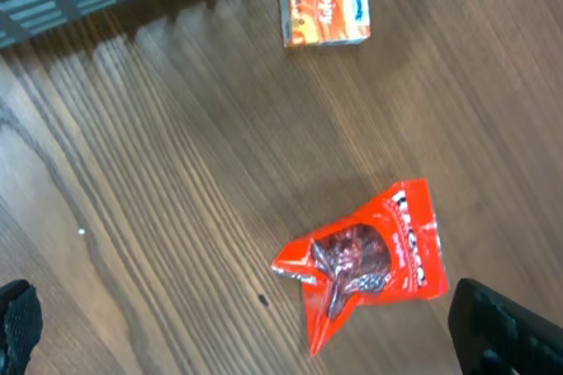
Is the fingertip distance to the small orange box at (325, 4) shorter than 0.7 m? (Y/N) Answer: Y
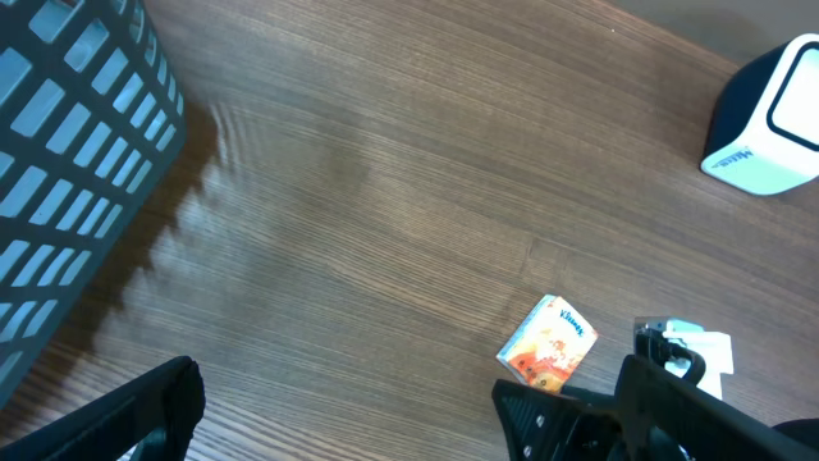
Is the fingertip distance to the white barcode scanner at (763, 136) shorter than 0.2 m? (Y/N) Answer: N
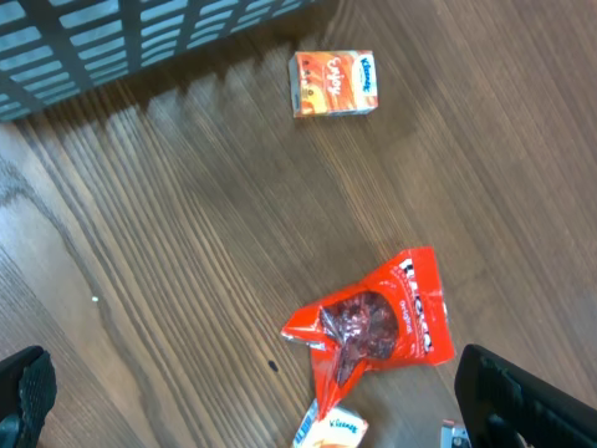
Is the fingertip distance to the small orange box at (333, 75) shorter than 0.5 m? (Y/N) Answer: Y
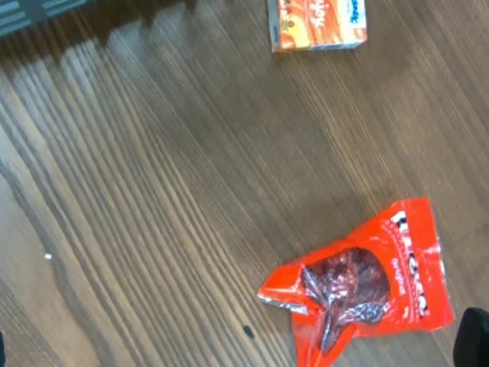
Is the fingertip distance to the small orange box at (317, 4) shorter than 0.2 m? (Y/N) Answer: N
